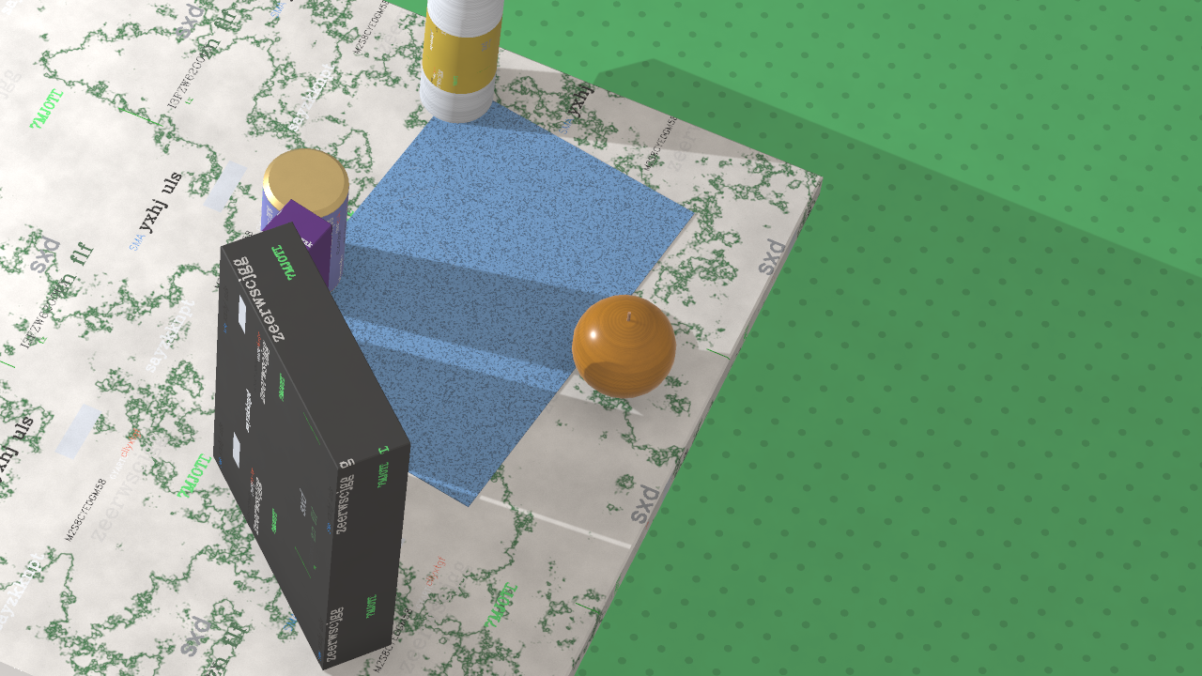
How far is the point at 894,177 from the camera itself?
5.08 m

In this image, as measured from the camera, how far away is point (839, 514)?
484.6cm

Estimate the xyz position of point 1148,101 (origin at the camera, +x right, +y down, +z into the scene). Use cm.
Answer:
(57.3, -24.8, 515.8)

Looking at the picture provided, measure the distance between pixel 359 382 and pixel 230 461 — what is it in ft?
0.90

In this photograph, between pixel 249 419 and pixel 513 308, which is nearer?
pixel 249 419

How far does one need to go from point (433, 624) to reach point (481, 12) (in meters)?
0.49

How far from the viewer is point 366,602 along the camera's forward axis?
361.6cm

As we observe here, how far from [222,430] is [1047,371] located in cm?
144.9

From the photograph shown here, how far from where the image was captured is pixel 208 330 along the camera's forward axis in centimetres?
383.1

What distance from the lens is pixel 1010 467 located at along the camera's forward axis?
4.89m

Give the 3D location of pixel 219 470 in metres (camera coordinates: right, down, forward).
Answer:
(-0.292, 0.102, 3.762)

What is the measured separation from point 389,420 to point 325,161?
377 mm

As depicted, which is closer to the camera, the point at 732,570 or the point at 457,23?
the point at 457,23

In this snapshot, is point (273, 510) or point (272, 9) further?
point (272, 9)

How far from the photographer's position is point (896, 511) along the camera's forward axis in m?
4.85

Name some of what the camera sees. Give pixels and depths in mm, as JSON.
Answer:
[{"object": "box", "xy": [309, 445], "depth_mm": 3485}]

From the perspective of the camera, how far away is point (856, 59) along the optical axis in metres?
5.16

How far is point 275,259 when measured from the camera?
3.53 m
